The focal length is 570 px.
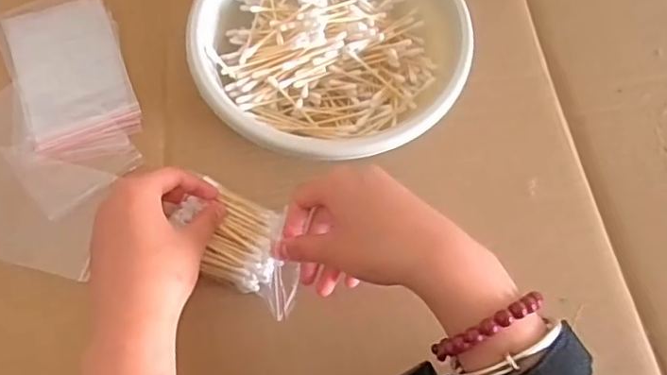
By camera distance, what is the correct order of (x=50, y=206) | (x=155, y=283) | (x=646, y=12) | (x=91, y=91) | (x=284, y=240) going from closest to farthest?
(x=155, y=283) < (x=284, y=240) < (x=50, y=206) < (x=91, y=91) < (x=646, y=12)

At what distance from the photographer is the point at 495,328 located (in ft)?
0.859

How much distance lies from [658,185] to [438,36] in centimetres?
18.9

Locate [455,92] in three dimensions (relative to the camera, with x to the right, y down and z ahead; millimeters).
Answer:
(82, -65, 391)

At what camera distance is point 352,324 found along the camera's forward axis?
14.77 inches

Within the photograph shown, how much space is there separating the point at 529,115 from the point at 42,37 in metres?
0.396

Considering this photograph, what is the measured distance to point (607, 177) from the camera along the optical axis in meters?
0.431

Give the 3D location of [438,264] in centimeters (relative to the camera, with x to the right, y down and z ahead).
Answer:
(4.9, 3.6, 27.8)

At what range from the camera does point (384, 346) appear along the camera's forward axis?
0.360 metres

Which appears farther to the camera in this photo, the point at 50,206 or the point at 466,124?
the point at 466,124

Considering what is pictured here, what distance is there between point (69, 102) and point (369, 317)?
0.280 m

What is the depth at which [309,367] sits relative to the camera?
1.201 ft

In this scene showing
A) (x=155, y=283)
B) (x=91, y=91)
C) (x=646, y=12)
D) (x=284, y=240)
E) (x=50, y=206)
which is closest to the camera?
(x=155, y=283)

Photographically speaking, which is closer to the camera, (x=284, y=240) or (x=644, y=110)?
(x=284, y=240)

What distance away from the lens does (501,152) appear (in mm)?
441

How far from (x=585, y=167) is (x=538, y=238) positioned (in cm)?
7.1

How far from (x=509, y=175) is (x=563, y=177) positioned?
0.121ft

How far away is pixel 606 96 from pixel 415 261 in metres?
0.270

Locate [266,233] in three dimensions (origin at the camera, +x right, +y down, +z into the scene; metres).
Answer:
(-0.044, 0.030, 0.372)

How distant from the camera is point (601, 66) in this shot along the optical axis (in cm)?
47.5

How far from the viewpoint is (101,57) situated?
1.477 ft

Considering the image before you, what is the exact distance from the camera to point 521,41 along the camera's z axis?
0.486m

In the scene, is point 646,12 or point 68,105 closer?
point 68,105
